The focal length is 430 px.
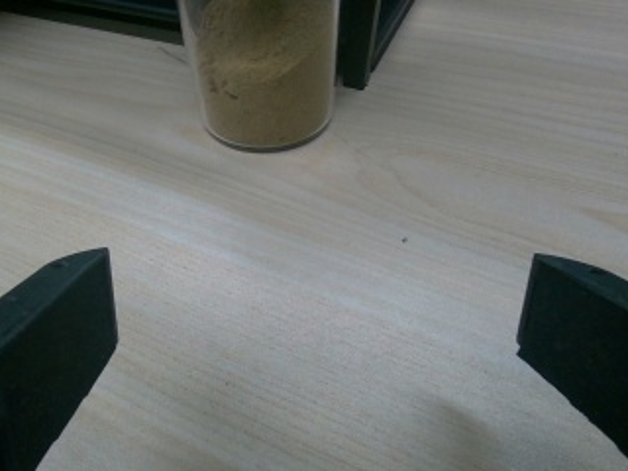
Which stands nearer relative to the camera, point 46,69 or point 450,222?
point 450,222

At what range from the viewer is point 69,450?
0.107 metres

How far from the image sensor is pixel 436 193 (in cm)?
17.2

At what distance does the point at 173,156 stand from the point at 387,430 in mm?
137

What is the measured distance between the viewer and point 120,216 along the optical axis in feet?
0.523

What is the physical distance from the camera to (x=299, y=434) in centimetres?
11.3

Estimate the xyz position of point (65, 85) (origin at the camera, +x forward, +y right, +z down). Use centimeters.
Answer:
(21.7, -13.3, -8.1)

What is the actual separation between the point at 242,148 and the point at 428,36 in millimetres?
142

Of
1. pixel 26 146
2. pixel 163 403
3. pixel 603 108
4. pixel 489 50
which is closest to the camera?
pixel 163 403

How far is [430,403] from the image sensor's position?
12.0 centimetres

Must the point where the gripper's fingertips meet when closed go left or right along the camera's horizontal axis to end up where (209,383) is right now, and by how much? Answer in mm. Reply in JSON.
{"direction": "left", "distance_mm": 29}

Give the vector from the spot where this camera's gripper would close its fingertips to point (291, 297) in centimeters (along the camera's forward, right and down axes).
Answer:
(2.7, -0.6, 1.4)

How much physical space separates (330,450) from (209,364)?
0.136ft

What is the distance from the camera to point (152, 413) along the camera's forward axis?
11.4 cm

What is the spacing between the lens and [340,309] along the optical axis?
0.138 metres

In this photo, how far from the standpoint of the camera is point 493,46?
0.247 meters

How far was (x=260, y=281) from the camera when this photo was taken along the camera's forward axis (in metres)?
0.143

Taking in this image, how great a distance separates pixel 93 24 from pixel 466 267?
26.8 centimetres

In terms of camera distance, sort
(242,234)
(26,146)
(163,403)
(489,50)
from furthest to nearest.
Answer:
1. (489,50)
2. (26,146)
3. (242,234)
4. (163,403)

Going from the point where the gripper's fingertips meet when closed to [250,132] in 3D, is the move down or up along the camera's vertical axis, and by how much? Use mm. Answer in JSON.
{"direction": "up", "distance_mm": 50}

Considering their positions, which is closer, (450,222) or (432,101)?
(450,222)

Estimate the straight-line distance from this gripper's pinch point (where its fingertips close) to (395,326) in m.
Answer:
0.040

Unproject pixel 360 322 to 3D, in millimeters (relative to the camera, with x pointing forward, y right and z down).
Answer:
(135, 14, 27)

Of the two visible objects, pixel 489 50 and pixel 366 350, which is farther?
pixel 489 50

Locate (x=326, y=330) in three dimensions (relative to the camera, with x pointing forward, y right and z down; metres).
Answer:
(0.133, 0.004, 0.029)

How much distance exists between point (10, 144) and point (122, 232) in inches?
3.39

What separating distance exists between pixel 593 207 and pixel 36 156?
9.11 inches
